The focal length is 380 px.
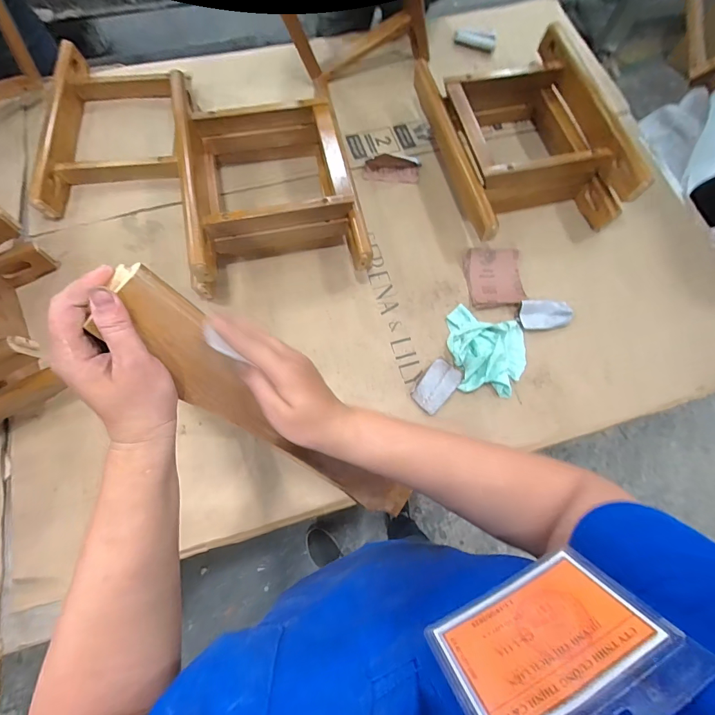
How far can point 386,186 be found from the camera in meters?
0.924

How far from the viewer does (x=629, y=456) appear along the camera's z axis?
1.345 meters

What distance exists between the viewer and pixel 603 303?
0.810m

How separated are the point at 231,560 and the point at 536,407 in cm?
107.5

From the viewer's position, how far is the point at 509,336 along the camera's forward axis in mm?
790

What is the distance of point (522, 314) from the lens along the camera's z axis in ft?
2.661

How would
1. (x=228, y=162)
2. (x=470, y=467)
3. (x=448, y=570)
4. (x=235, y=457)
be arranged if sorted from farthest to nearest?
(x=228, y=162) → (x=235, y=457) → (x=470, y=467) → (x=448, y=570)

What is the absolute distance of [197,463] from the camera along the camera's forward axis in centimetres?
70.0

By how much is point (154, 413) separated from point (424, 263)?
70.5 centimetres

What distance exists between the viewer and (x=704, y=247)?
34.48 inches

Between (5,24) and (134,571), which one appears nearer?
(134,571)

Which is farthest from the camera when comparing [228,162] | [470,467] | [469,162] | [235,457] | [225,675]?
[228,162]

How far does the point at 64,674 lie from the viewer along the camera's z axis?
256mm

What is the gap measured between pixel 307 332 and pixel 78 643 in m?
0.595

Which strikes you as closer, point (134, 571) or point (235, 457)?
point (134, 571)

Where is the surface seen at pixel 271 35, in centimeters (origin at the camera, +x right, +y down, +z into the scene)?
(-41.6, -156.1, 183.0)

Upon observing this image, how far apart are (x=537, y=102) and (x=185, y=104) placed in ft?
2.746

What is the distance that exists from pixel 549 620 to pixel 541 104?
3.716 feet

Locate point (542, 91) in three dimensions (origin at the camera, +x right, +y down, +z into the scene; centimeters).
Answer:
(45.6, -65.6, 93.0)

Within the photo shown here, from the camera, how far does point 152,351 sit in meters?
0.289

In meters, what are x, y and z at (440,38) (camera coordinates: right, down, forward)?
(0.243, -0.936, 1.108)

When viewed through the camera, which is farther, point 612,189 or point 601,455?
point 601,455

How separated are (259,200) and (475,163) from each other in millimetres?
499
